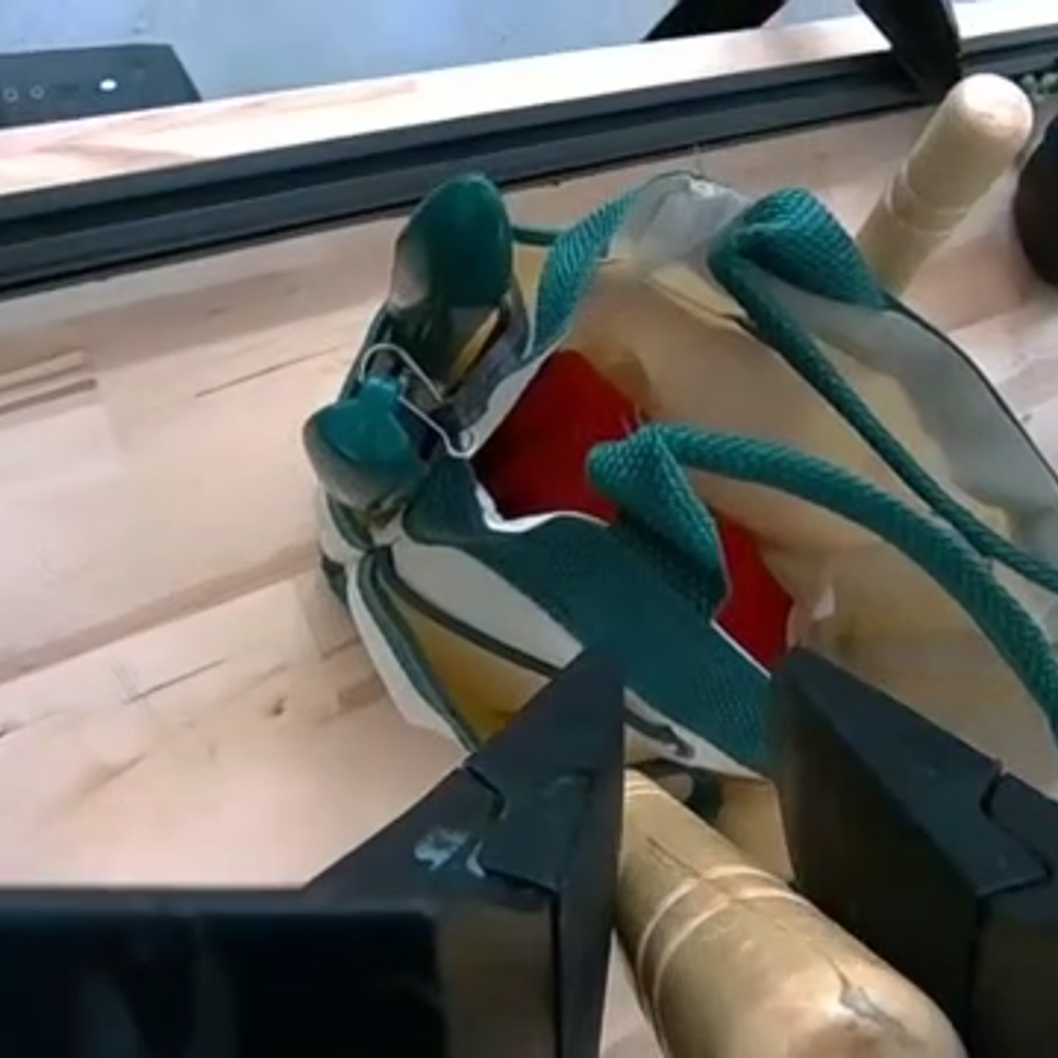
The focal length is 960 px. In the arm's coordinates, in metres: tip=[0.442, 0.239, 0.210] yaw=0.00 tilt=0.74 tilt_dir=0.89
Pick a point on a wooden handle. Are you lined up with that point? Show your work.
Wooden handle: pixel (947, 154)
Spot straight below the gripper: (309, 727)
Gap right in the picture ~ 0.071 m
Gap up in the picture ~ 0.103 m
Picture right, in the arm's axes = (cos(yaw), sin(yaw)) = (cos(0.00), sin(0.00)) = (1.000, 0.000)
Picture up, in the arm's axes = (-sin(yaw), cos(yaw)) = (0.000, 1.000)
Move = gap right * picture right + gap up * picture up = 0.071 * (1.000, 0.000) + 0.103 * (0.000, 1.000) = (0.071, 0.103) m
Target = tip + move = (0.442, 0.239) + (0.071, 0.103) = (0.513, 0.342) m
Length of the move = sqrt(0.071**2 + 0.103**2) = 0.125 m
Lined up (within 0.02 m)? 0.125 >= 0.02, so no
